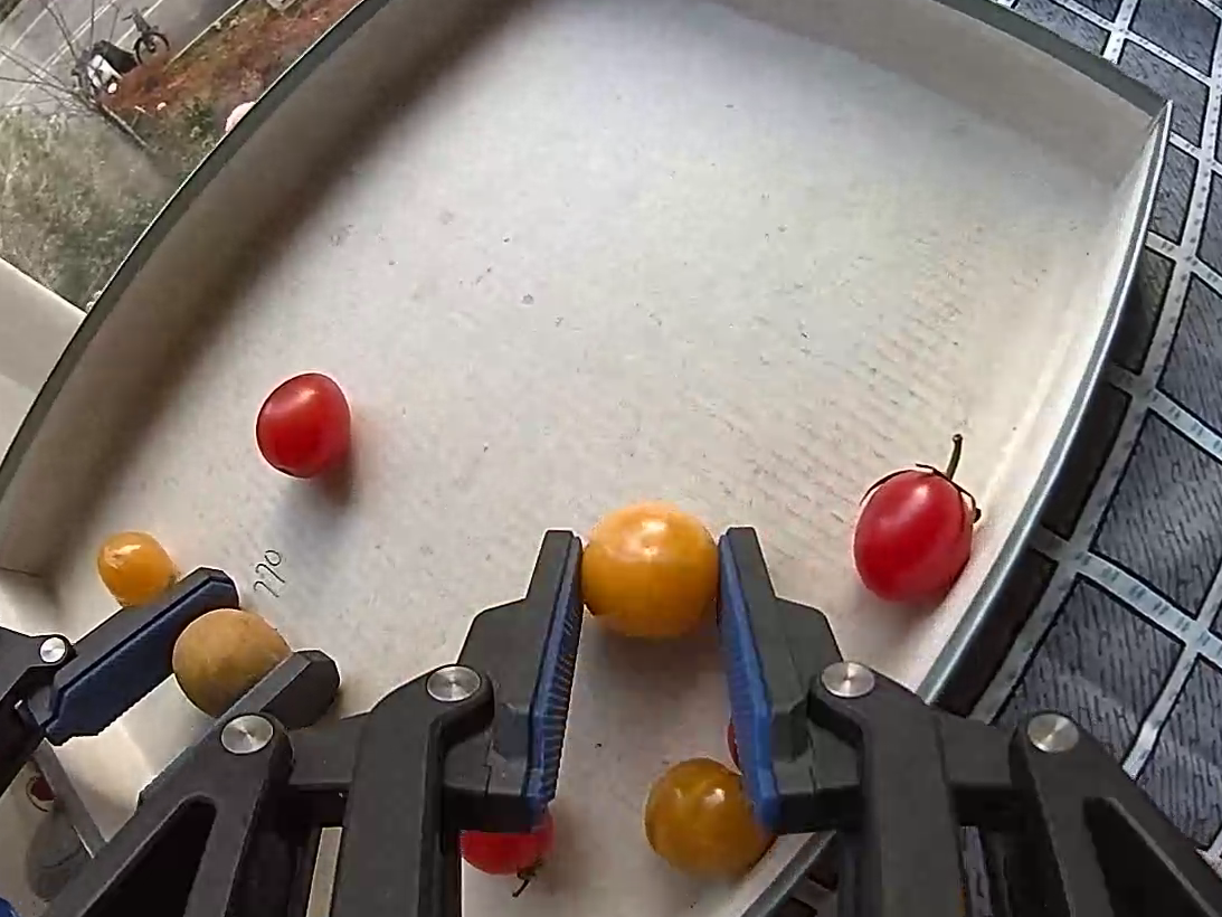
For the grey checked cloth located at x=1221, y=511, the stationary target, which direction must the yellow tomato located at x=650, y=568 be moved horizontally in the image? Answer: right
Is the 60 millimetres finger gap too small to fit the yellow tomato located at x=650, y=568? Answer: No
